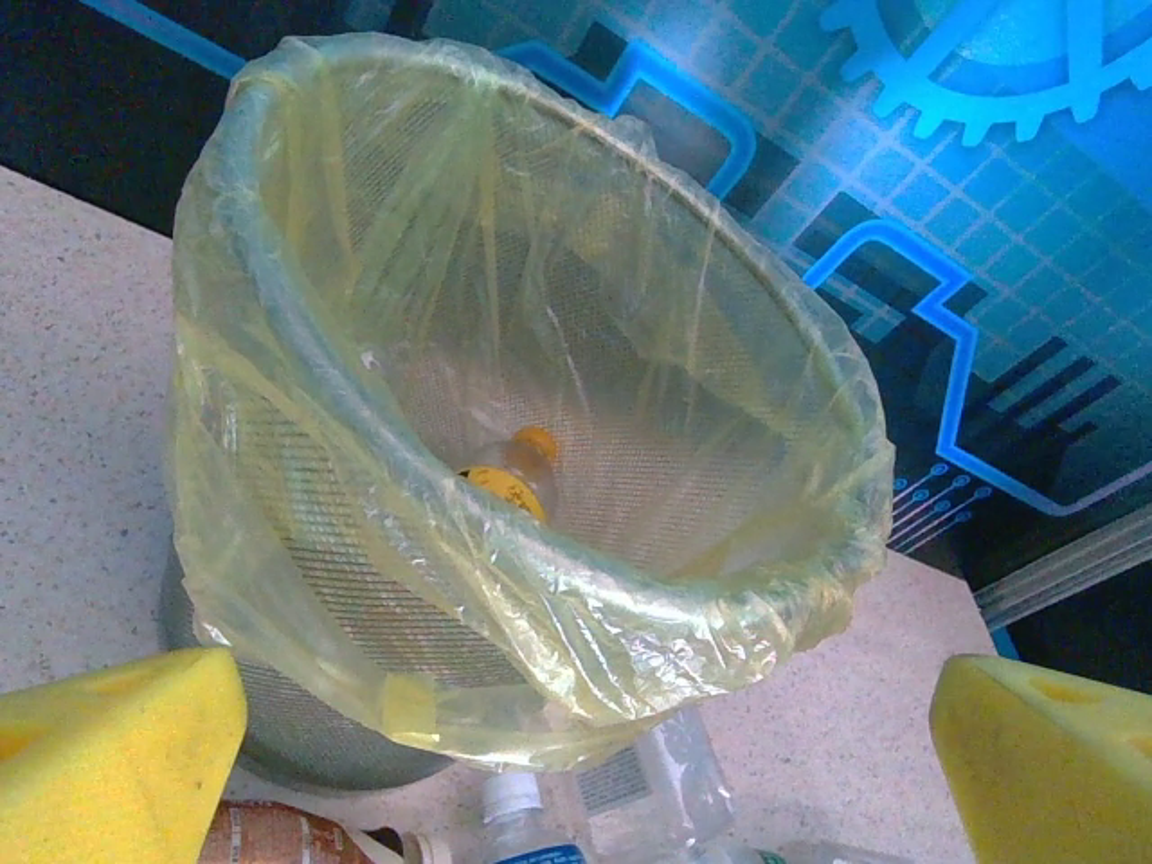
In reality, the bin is 25.6 cm wide.
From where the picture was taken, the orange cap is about 44.3 cm away.
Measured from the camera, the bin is 42.2 cm away.
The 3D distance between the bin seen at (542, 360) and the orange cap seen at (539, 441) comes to 5.3 cm.
